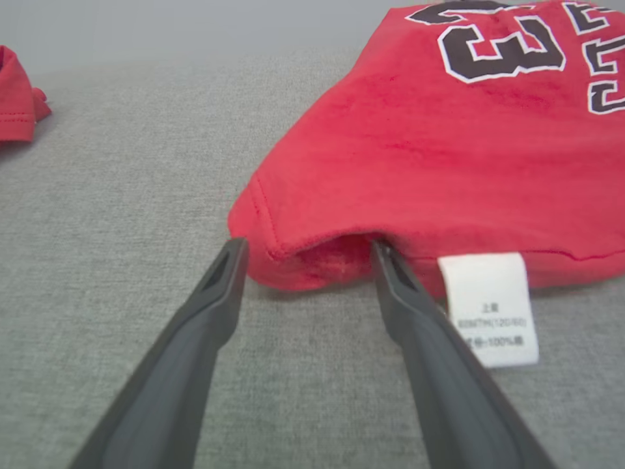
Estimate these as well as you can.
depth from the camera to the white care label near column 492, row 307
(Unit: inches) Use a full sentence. The z-distance from the camera to the white care label near column 492, row 307 is 3.7in.
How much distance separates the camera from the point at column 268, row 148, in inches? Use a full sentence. In this image, the depth of the point at column 268, row 148 is roughly 7.1in.
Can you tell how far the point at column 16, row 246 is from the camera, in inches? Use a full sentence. The point at column 16, row 246 appears at a camera distance of 5.9in.
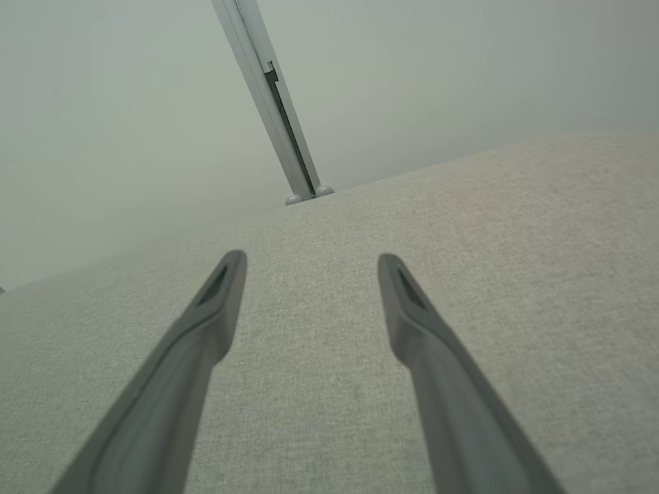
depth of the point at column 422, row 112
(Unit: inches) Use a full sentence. The z-distance from the camera to the point at column 422, row 112 is 24.6in.
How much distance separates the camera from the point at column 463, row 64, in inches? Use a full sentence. In this image, the depth of the point at column 463, row 64 is roughly 22.6in.
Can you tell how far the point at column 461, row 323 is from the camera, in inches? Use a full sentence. The point at column 461, row 323 appears at a camera distance of 8.3in.
